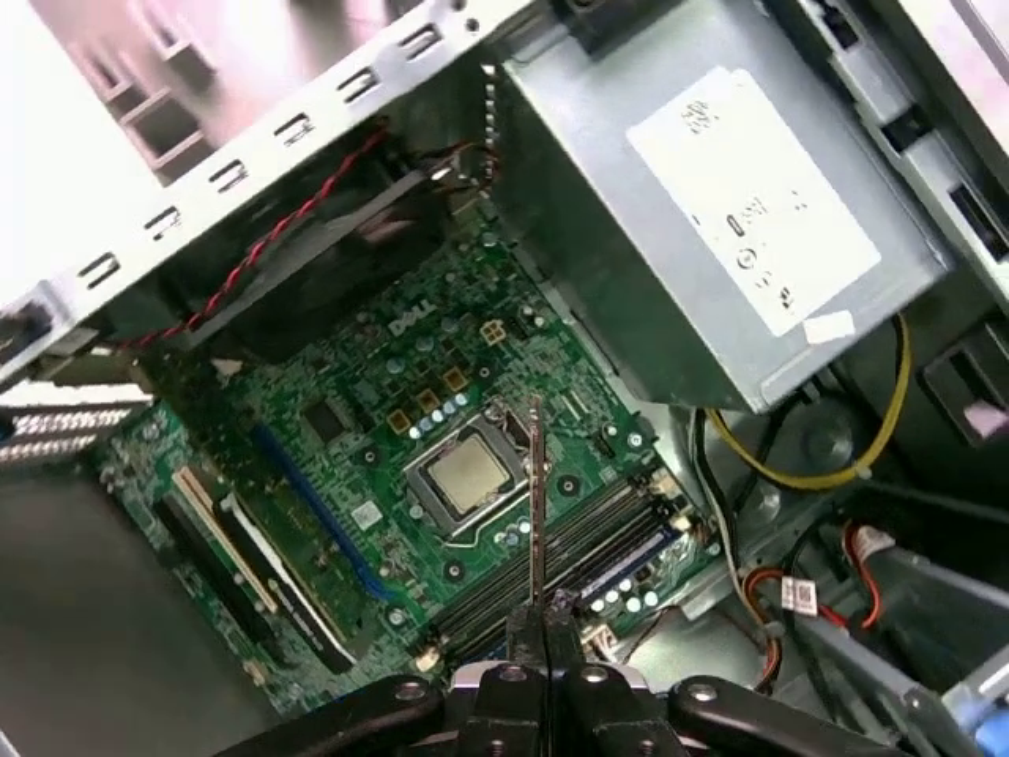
Query: how long the white sticker at (719, 149) in real life
In millimetres, please. Answer in a sentence.
Result: Based on the photo, the length of the white sticker at (719, 149) is estimated at 79 mm.
Query: What does the white sticker at (719, 149) measure across? In millimetres, please. Answer in a sentence.
Result: From the image, the width of the white sticker at (719, 149) is estimated at 43 mm.
Query: What's the depth to the white sticker at (719, 149)? In millimetres, please. Answer in a sentence.
Result: In this image, the depth of the white sticker at (719, 149) is roughly 193 mm.
